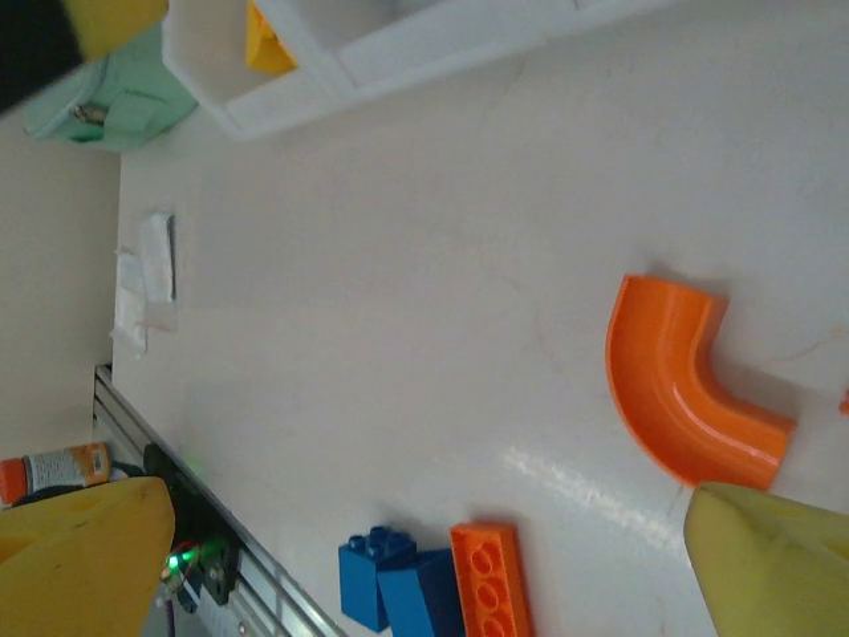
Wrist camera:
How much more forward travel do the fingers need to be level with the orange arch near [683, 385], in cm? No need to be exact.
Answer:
8cm
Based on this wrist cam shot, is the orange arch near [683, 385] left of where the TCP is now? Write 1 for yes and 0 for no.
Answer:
0
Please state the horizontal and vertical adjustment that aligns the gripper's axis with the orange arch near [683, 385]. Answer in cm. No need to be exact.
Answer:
right by 9cm and down by 3cm
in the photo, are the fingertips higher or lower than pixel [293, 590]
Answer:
higher
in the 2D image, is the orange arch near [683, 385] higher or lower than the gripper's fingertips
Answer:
higher
